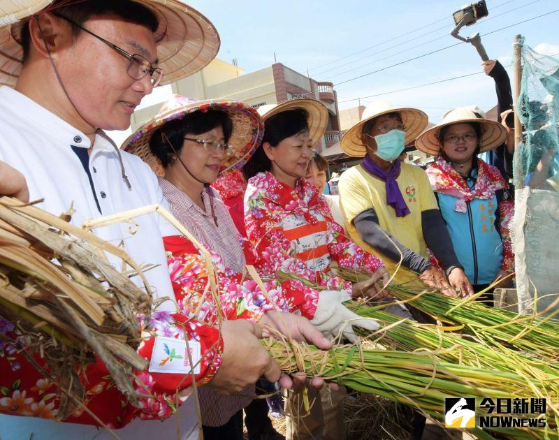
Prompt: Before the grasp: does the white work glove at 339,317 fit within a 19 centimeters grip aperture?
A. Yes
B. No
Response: A.

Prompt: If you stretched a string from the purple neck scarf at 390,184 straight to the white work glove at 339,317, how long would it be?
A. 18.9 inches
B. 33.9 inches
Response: B.

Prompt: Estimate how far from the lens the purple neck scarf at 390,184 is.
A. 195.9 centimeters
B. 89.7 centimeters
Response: A.

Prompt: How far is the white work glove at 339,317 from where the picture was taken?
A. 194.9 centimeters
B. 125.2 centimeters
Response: B.

